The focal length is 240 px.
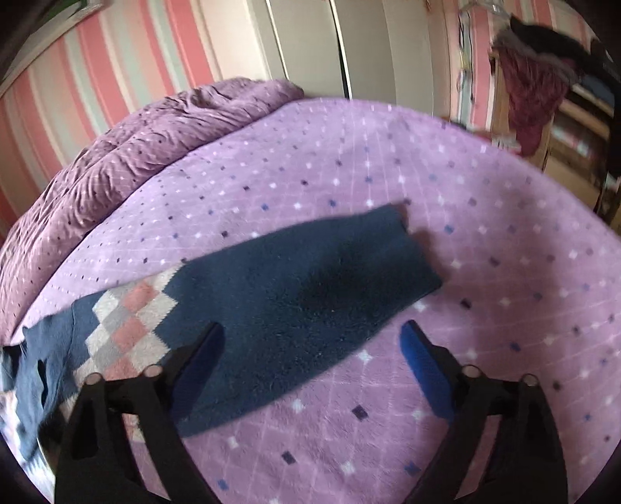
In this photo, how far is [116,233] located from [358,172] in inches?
15.86

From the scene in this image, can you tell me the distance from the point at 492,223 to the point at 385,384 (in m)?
0.171

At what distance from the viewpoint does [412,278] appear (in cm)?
15.8

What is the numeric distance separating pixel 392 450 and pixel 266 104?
0.679 meters

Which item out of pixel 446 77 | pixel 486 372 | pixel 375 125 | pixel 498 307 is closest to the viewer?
pixel 486 372

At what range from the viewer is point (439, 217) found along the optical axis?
0.192 metres

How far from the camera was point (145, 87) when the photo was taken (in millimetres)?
824

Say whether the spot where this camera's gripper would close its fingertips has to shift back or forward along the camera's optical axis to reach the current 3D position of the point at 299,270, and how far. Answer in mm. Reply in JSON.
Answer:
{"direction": "forward", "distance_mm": 49}

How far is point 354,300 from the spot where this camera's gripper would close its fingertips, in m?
0.039

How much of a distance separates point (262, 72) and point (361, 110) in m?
0.638

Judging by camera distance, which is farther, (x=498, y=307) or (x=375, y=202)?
(x=375, y=202)

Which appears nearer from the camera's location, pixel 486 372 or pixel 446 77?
pixel 486 372

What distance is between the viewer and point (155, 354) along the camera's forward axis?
5.98 inches

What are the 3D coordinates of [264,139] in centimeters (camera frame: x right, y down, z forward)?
(-8.5, -21.3, 40.0)

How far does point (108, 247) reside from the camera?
0.294 metres

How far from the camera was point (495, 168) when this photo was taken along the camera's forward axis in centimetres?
21.7

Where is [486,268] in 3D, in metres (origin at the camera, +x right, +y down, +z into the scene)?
(0.136, 0.010, 0.150)

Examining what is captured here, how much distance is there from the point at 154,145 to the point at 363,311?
541 millimetres

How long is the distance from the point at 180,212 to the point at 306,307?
0.771 feet

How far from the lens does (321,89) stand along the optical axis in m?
0.882

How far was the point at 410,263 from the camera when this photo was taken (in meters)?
0.166

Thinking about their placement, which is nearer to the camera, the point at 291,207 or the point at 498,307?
the point at 498,307

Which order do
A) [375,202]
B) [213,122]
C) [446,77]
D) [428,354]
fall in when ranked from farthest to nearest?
[446,77] > [213,122] > [375,202] > [428,354]

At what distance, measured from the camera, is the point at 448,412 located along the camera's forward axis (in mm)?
56

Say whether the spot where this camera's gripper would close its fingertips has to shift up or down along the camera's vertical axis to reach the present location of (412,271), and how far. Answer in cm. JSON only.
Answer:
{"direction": "up", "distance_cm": 2.4}

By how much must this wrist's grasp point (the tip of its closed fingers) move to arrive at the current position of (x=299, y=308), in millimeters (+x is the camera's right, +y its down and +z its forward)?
(-9, -1, 30)

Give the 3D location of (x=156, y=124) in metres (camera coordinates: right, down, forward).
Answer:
(-0.407, -0.344, 0.464)
